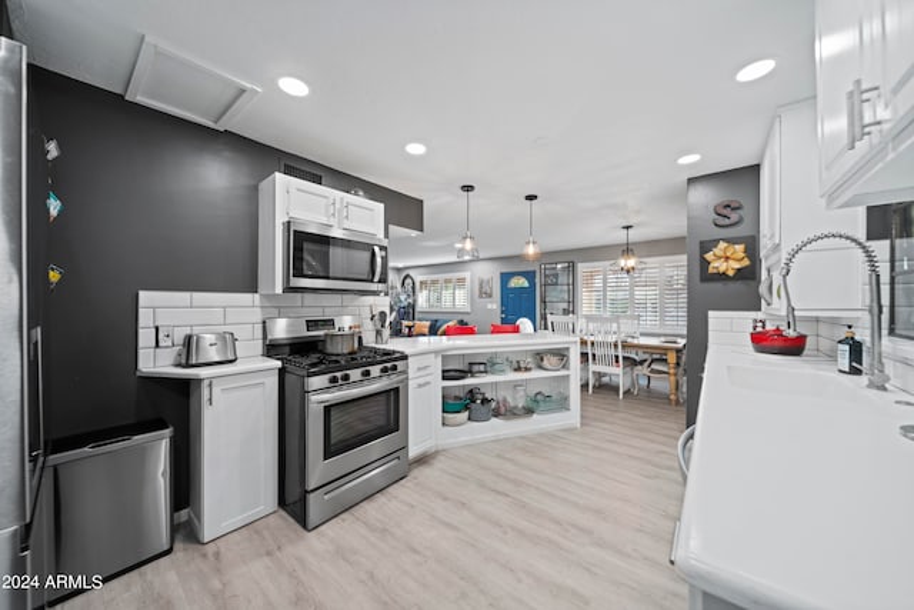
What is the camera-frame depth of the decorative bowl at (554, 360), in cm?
347.3
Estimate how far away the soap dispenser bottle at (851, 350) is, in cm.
147.6
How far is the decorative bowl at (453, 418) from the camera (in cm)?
308.6
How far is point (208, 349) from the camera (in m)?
2.029
